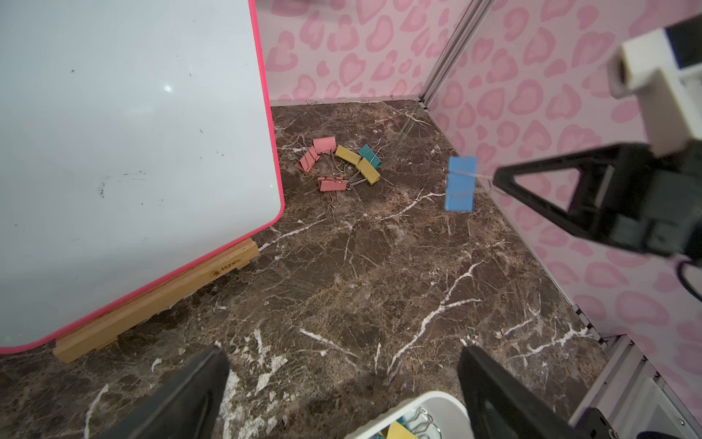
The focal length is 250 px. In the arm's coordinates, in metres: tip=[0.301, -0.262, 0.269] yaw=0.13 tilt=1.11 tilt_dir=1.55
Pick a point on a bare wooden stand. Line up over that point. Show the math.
Bare wooden stand: at (98, 333)
Where the gripper would land: (281, 389)
Error right in the picture ≈ -0.176 m
Error up in the picture ≈ 0.036 m
Picture right, in the arm's axes = (cos(yaw), sin(yaw)) = (cos(0.13), sin(0.13)) = (0.992, 0.130)
Picture up, in the arm's axes = (-sin(yaw), cos(yaw)) = (-0.130, 0.992)
Move = error right × picture right + error up × picture up = -0.176 × (0.992, 0.130) + 0.036 × (-0.130, 0.992) = (-0.179, 0.013) m
Target = tip + move = (0.301, -0.262) + (-0.179, 0.013) = (0.122, -0.249) m
Length of the move = √((-0.179)² + 0.013²) = 0.179 m
Lined up before the move (within 0.02 m)? 0.179 ≥ 0.02, so no
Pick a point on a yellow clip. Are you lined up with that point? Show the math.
Yellow clip: at (364, 167)
Where the gripper would land: (281, 389)
Error right in the picture ≈ 0.110 m
Error up in the picture ≈ 0.350 m
Picture right, in the arm's axes = (cos(yaw), sin(yaw)) = (cos(0.13), sin(0.13)) = (0.992, 0.130)
Picture up, in the arm's axes = (-sin(yaw), cos(yaw)) = (-0.130, 0.992)
Move = error right × picture right + error up × picture up = 0.110 × (0.992, 0.130) + 0.350 × (-0.130, 0.992) = (0.064, 0.361) m
Target = tip + move = (0.301, -0.262) + (0.064, 0.361) = (0.365, 0.099) m
Length of the move = √(0.064² + 0.361²) = 0.367 m
Lined up (within 0.02 m)? 0.367 ≥ 0.02, so no
